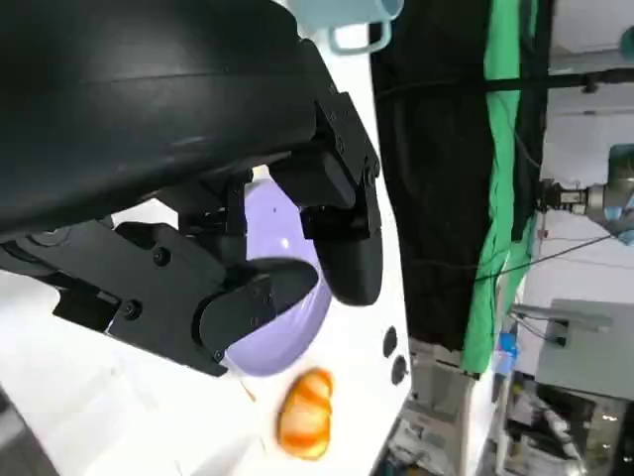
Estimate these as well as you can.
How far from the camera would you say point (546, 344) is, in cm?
Maybe 136.1 cm.
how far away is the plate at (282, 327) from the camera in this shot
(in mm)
Its depth is about 423 mm.
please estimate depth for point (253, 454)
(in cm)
Point (253, 454) sits about 40.6 cm away.
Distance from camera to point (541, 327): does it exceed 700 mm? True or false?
True.
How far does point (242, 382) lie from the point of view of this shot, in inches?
15.1 in.
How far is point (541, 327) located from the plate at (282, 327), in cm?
151.9 cm
